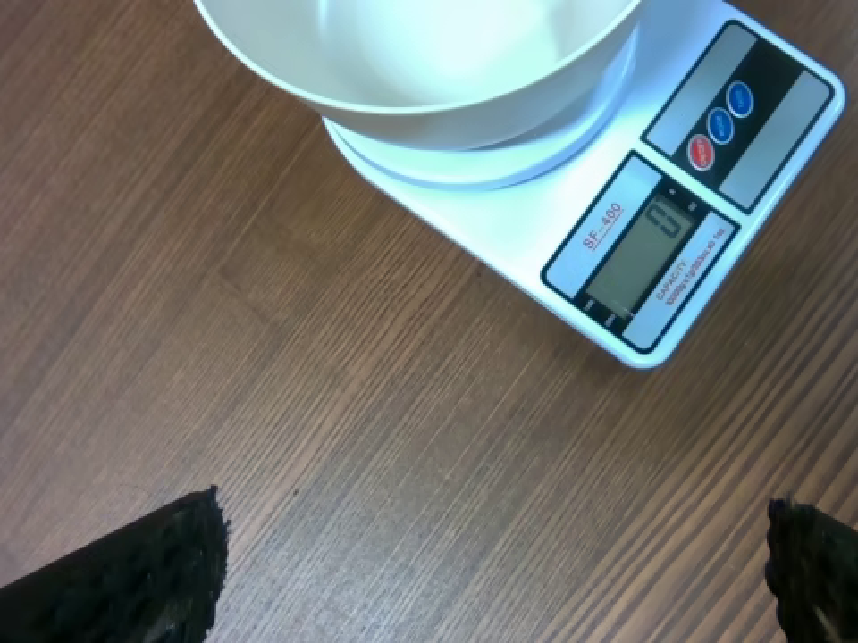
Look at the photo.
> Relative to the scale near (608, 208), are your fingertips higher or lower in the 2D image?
Lower.
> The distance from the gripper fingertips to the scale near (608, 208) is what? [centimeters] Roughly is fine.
17 cm.
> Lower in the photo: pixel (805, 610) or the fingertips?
Pixel (805, 610).
